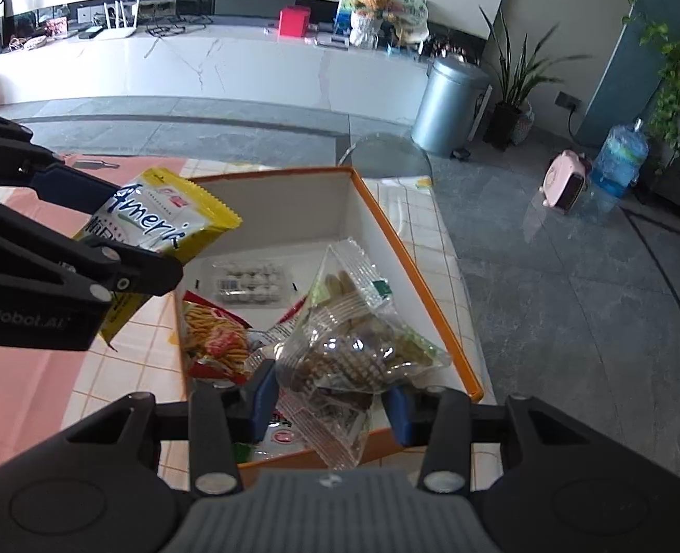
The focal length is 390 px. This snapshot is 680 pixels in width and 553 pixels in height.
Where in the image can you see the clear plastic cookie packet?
(352, 344)

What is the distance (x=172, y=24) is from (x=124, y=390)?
186.1 centimetres

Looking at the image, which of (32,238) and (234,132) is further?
(234,132)

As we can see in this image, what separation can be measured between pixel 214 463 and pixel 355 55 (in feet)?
5.626

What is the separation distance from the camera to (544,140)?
1.963 m

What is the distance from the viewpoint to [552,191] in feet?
4.873

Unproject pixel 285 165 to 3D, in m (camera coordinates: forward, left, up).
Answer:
(1.318, 0.189, 0.387)

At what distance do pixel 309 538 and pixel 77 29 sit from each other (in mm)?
2346

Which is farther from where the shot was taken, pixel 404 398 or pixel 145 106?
pixel 145 106

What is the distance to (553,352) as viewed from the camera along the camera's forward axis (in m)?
0.982

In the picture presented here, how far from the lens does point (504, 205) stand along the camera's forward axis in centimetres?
143.3

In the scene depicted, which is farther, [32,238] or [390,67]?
[390,67]

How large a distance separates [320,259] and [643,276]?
164.3cm

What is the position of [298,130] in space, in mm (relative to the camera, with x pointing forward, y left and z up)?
(1500, 166, 592)

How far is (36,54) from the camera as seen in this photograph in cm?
124.8

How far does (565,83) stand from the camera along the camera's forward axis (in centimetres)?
171.3

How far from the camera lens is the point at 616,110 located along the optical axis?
1.747 metres

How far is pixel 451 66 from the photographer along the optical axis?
133.2 cm
